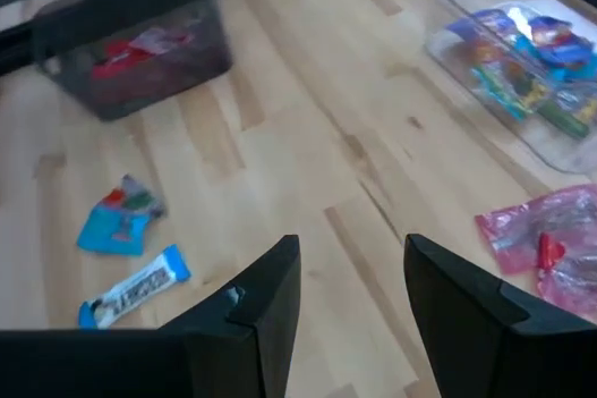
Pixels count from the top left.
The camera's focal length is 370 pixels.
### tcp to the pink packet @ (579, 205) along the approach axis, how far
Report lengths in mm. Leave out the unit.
188

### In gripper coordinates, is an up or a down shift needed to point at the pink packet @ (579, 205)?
down

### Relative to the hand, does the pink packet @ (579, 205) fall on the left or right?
right

